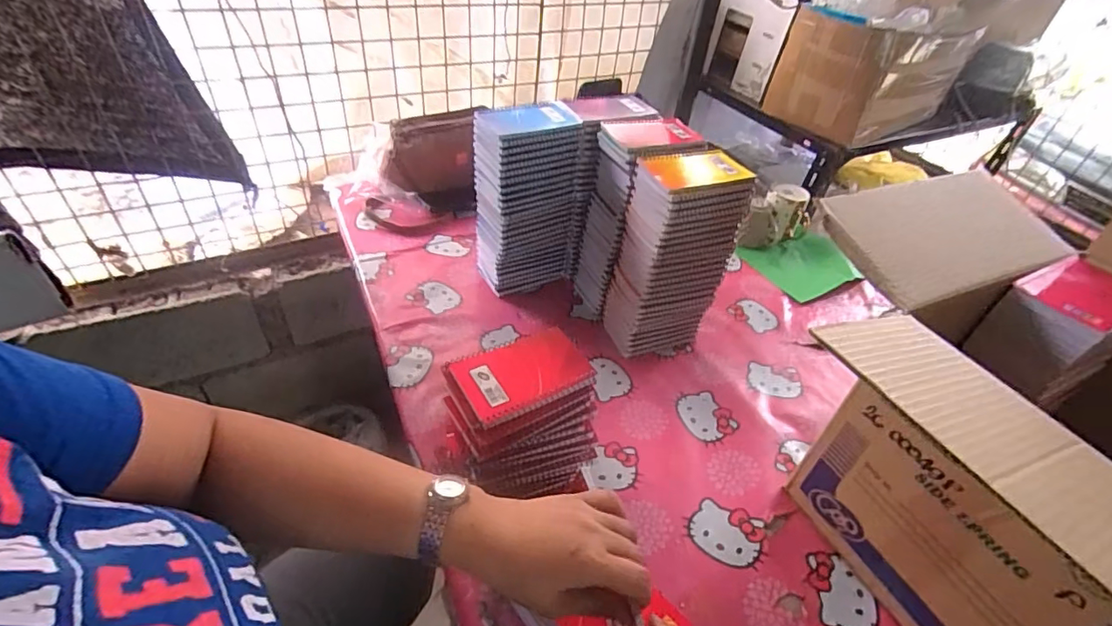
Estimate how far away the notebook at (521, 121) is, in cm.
75.4
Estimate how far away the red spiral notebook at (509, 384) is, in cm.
53.6
